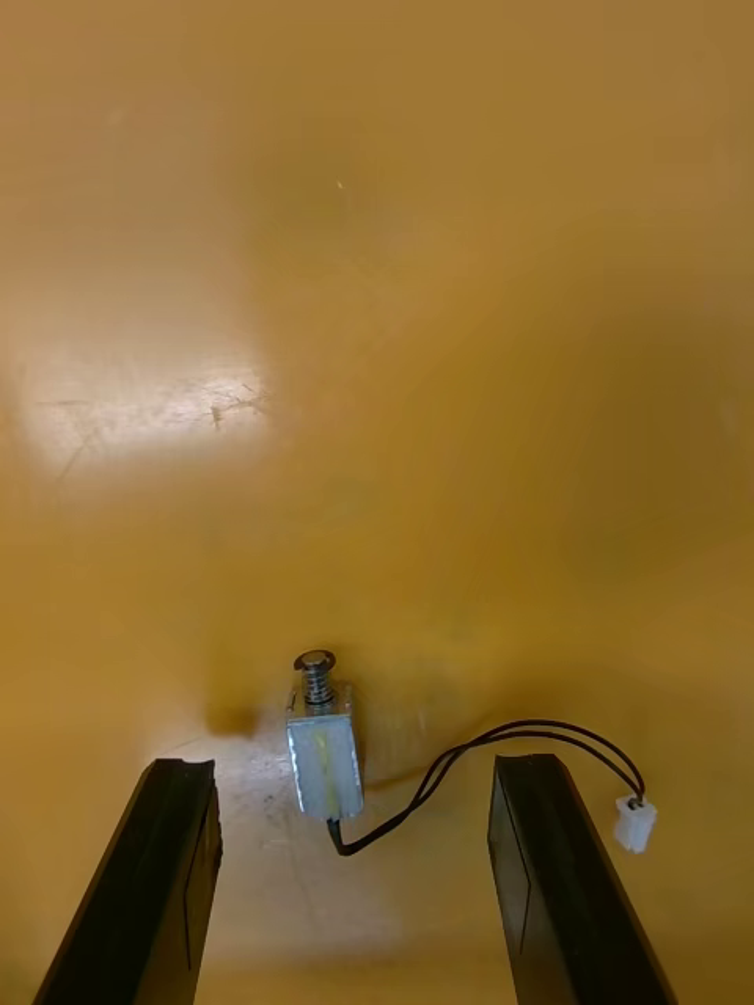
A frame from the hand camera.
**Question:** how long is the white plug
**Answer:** 0.4 inches

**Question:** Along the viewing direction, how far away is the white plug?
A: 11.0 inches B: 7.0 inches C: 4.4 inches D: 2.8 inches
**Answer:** C

